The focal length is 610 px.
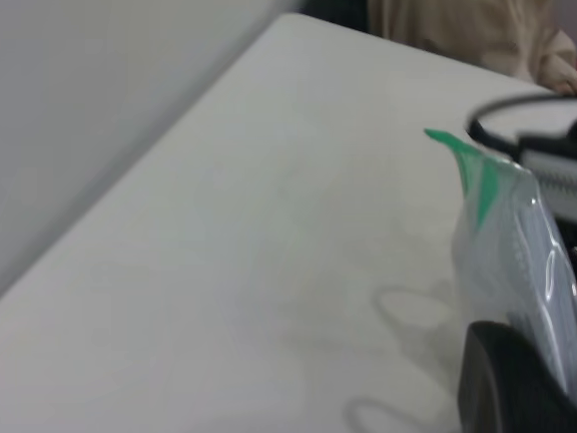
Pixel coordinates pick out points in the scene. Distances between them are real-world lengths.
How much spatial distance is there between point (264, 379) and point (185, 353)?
0.05 m

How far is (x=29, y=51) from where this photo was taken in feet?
1.30

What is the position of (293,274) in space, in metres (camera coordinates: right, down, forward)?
(0.003, 0.040, 0.418)

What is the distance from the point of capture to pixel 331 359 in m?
0.38

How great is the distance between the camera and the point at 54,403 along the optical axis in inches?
12.56

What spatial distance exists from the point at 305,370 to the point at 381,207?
0.17m

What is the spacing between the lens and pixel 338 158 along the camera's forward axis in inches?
21.25

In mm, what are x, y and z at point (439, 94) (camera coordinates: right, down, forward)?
(163, -132, 668)

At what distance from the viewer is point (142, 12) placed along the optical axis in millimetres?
502

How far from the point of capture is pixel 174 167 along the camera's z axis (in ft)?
1.63

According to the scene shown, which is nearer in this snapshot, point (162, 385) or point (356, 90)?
point (162, 385)

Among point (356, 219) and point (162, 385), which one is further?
point (356, 219)

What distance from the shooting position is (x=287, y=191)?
0.49 meters

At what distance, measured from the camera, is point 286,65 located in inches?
26.51

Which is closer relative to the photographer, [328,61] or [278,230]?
[278,230]

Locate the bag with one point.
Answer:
(518, 247)

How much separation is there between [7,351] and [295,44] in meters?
0.49

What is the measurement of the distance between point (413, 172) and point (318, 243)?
0.14 metres
